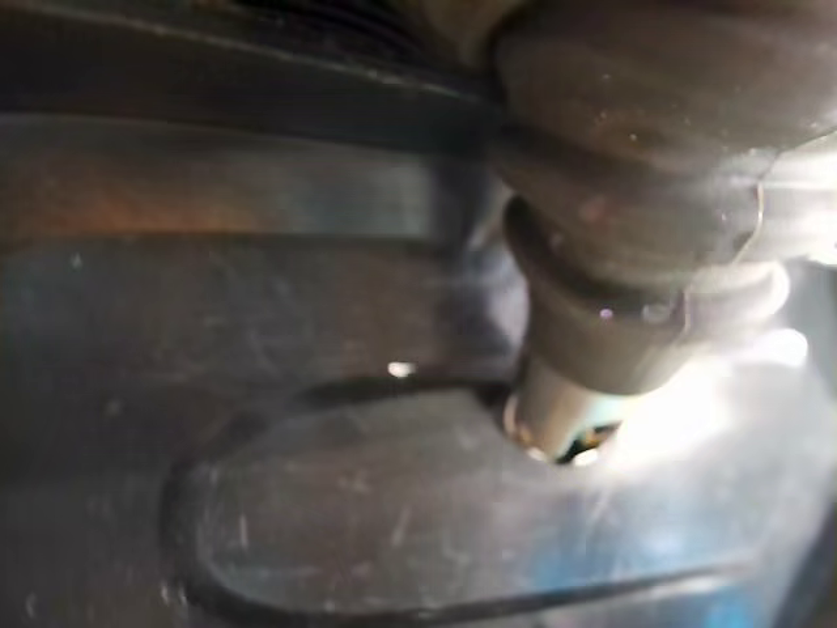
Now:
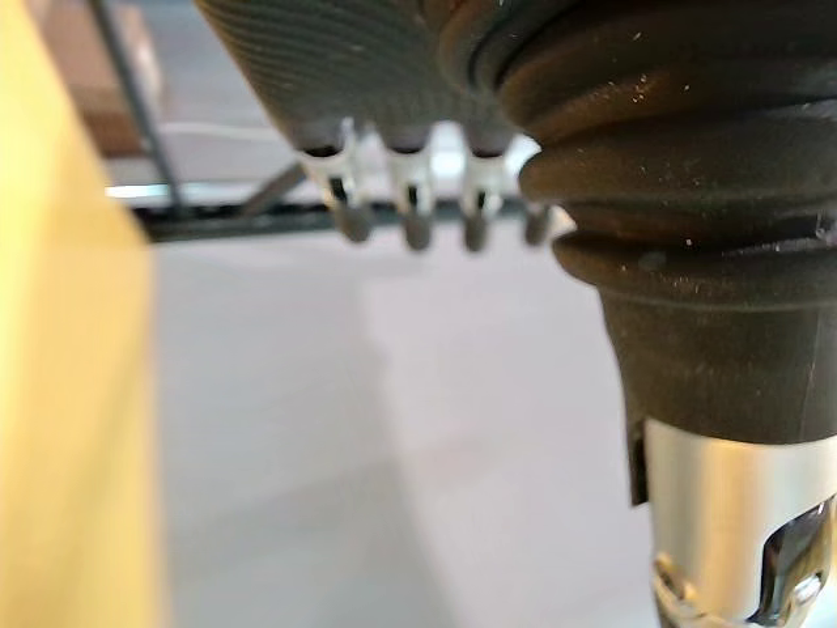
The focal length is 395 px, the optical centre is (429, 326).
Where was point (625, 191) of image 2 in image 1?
on the gripper
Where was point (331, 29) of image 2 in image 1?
moved
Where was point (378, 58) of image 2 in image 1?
moved
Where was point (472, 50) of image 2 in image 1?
on the gripper
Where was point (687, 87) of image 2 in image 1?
on the gripper
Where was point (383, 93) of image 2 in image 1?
moved
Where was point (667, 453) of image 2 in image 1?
on the gripper
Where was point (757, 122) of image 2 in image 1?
on the gripper
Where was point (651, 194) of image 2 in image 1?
on the gripper
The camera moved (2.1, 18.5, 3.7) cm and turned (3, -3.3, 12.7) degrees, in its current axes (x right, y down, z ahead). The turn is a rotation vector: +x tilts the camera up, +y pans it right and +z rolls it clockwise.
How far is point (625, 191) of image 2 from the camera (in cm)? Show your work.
Same point in image 1: it moves with the camera, so can't triangulate
Estimated depth ≈ 5.1 cm
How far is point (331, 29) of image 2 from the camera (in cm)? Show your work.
Same point in image 1: it moved, so can't triangulate
Estimated depth ≈ 7.2 cm
